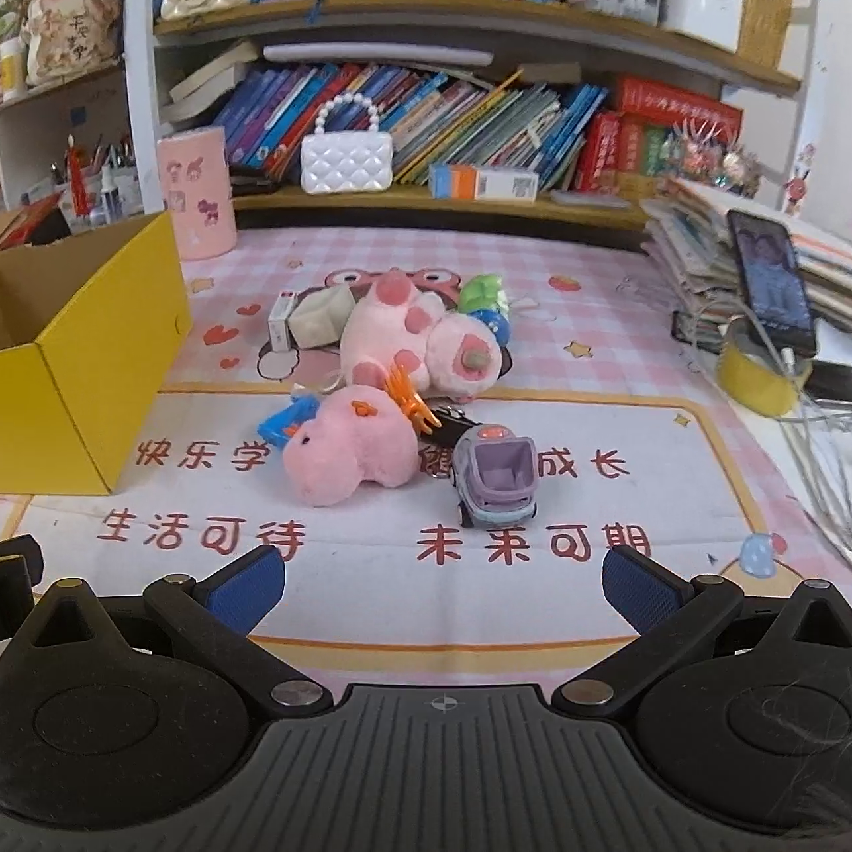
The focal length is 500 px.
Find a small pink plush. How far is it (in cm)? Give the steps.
Location: (343, 455)
Edge pixels: (283, 461), (412, 425)
Size in pixels = √((412 − 283)² + (461 − 425)²) = 134 px
Actual size ≈ 7.4 cm
Depth = focal length × actual size ÷ size in pixels = 500 × 7.4 ÷ 134 = 27.6 cm
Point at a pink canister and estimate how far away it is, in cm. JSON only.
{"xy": [198, 190], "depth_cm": 48.4}
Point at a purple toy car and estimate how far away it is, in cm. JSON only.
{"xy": [499, 478], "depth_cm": 26.5}
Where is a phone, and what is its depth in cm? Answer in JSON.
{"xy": [770, 283], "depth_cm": 36.6}
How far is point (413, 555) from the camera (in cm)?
25.8
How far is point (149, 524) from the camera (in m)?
0.256
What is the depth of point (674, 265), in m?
0.511
